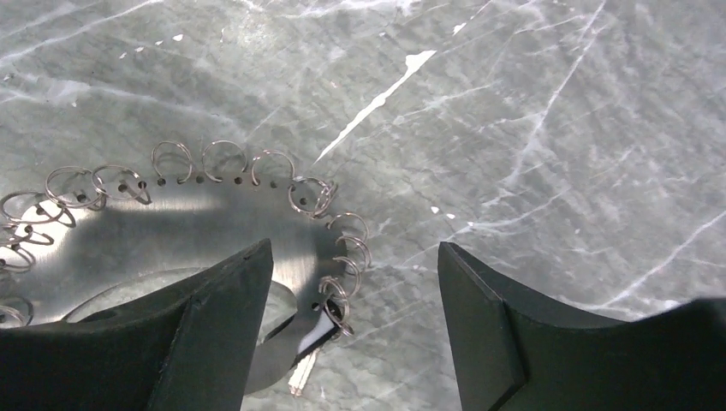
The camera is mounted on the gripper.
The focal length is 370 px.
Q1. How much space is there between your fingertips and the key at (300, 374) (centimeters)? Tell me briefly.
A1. The gap from the gripper tips to the key at (300, 374) is around 9.5cm.

